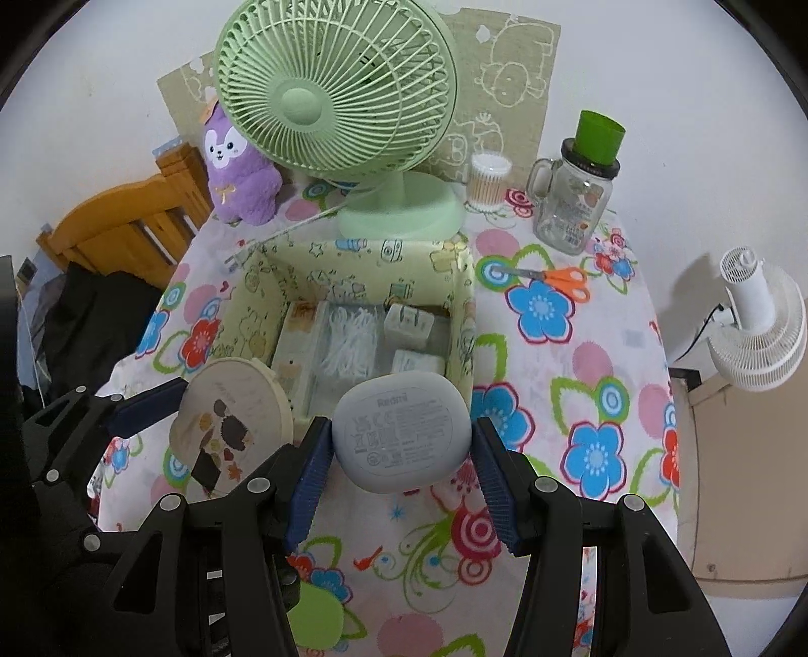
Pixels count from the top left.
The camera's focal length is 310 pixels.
Input: Compared to 30 mm, is the grey rounded earbud case seen at column 401, row 429 wider?
Output: Yes
Input: What's the depth to the grey rounded earbud case seen at column 401, row 429? I need it in mm.
Output: About 107 mm
Input: What is the Euclidean distance between the tin seen at column 230, row 409 and the grey rounded earbud case seen at column 401, row 429? I need it in mm.
Output: About 92 mm
Input: please estimate depth for the tin seen at column 230, row 409
I need it in mm.
Output: About 138 mm
